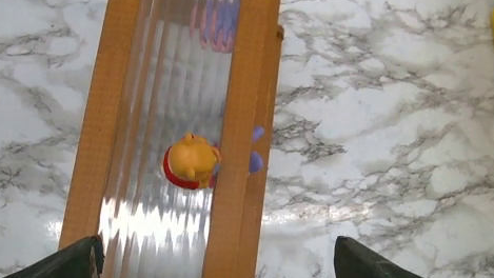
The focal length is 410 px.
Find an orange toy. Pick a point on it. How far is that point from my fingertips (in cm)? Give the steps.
Where the fingertips would meet: at (216, 245), depth ≈ 14.9 cm
Orange toy: at (193, 159), depth ≈ 21.5 cm
Ahead = object depth - fingertip depth = 21.5 - 14.9 = 6.6 cm
Right of the fingertips ≈ -1.5 cm
Down from the fingertips ≈ -3.6 cm
Total distance = √(ahead² + right² + down²) = √(6.6² + (-1.5)² + (-3.6)²) = 7.7 cm
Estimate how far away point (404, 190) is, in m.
0.616
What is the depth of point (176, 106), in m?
0.270
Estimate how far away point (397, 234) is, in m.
0.603
